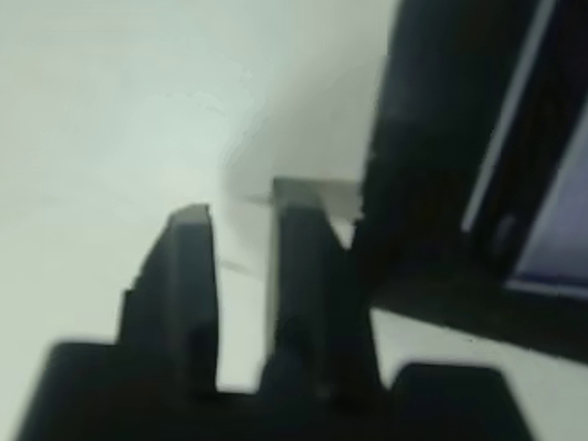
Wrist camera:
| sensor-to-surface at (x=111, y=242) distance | 12 centimetres |
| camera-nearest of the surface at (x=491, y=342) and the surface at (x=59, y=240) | the surface at (x=491, y=342) |
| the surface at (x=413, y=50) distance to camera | 8 centimetres |
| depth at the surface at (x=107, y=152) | 11 centimetres |
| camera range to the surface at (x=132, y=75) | 10 centimetres |
